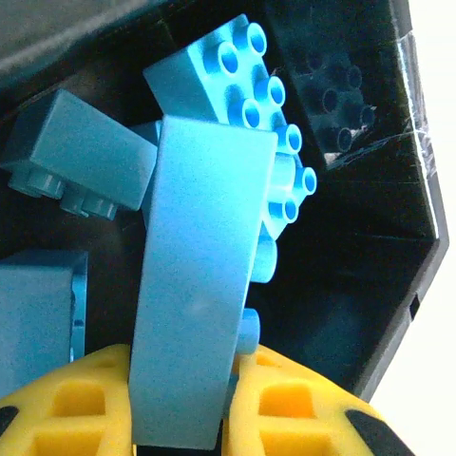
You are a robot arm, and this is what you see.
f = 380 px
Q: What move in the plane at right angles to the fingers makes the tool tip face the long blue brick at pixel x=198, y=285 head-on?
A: 0.003m right, then 0.034m up.
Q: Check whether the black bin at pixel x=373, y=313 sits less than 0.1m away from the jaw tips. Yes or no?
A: Yes.
